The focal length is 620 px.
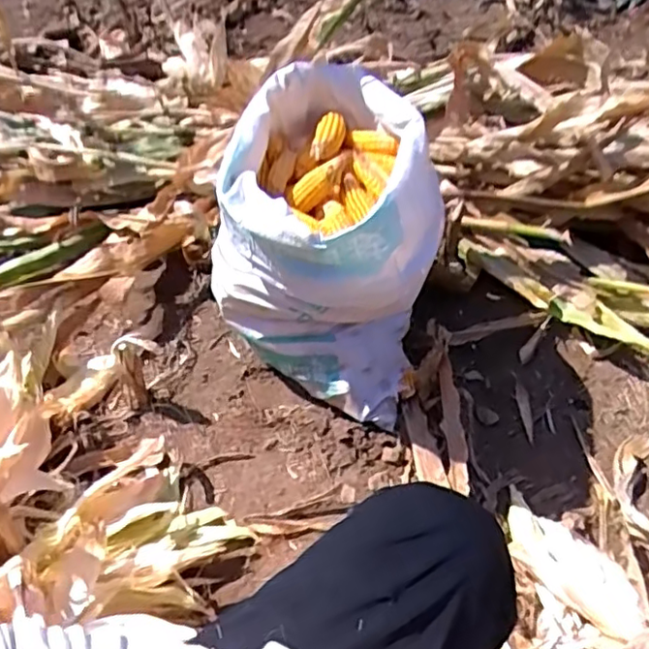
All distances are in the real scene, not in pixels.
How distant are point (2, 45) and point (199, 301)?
135.2 centimetres

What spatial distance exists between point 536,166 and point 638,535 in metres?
0.698

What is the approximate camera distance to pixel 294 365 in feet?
3.232

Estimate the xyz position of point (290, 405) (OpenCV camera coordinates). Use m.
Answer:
(-0.057, 0.135, 1.040)

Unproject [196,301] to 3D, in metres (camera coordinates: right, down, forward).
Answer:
(-0.239, -0.042, 1.159)

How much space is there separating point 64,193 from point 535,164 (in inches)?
37.15

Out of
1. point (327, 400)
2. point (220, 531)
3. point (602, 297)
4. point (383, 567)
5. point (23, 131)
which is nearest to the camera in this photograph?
point (383, 567)

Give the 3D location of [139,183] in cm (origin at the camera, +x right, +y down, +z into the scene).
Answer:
(-38.1, -29.1, 128.4)

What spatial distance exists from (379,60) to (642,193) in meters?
0.776

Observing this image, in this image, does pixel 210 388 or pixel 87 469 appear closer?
pixel 87 469

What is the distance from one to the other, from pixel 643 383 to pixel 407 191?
2.299ft

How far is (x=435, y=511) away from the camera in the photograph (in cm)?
49.9

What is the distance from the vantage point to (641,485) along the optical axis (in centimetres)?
100.6

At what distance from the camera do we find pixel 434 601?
0.451m

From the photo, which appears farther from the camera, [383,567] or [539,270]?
[539,270]

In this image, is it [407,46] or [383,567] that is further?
[407,46]

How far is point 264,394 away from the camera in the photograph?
3.451 feet

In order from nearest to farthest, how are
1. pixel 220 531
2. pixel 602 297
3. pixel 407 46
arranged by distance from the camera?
pixel 220 531 < pixel 602 297 < pixel 407 46

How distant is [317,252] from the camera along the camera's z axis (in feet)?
2.297

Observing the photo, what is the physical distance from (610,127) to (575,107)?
0.076m

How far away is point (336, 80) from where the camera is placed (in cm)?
101.2

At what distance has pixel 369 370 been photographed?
978 millimetres

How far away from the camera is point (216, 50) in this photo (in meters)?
1.601
